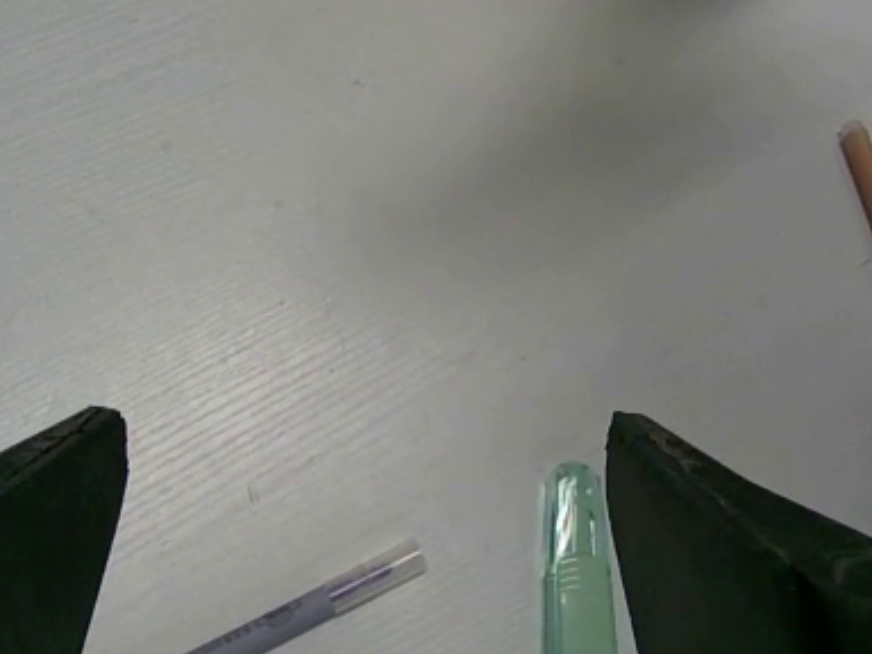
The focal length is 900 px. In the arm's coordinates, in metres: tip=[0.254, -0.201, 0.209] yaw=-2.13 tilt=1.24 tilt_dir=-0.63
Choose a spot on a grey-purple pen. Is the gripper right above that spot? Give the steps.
Grey-purple pen: at (271, 627)
Spot straight below the gripper: (285, 551)
Offset right in the image ≈ -0.004 m
Offset up in the image ≈ -0.027 m
Image right, in the arm's axes = (cos(yaw), sin(yaw)) = (cos(-2.13), sin(-2.13)) = (-0.531, -0.848)
Image up, in the arm's axes = (-sin(yaw), cos(yaw)) = (0.848, -0.531)
Move = offset right × image right + offset up × image up = -0.004 × (-0.531, -0.848) + (-0.027) × (0.848, -0.531) = (-0.021, 0.018) m
New position = tip + move = (0.254, -0.201) + (-0.021, 0.018) = (0.233, -0.183) m
Length of the move = √((-0.021)² + 0.018²) = 0.028 m
Lined up (within 0.02 m)? 0.028 ≥ 0.02, so no
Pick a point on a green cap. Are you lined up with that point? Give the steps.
Green cap: at (577, 577)
Spot straight below the gripper: (285, 551)
Offset right in the image ≈ 0.110 m
Offset up in the image ≈ -0.009 m
Image right, in the arm's axes = (cos(yaw), sin(yaw)) = (cos(-2.13), sin(-2.13)) = (-0.531, -0.848)
Image up, in the arm's axes = (-sin(yaw), cos(yaw)) = (0.848, -0.531)
Move = offset right × image right + offset up × image up = 0.110 × (-0.531, -0.848) + (-0.009) × (0.848, -0.531) = (-0.066, -0.089) m
New position = tip + move = (0.254, -0.201) + (-0.066, -0.089) = (0.188, -0.290) m
Length of the move = √((-0.066)² + (-0.089)²) = 0.111 m
Lined up (within 0.02 m)? 0.111 ≥ 0.02, so no
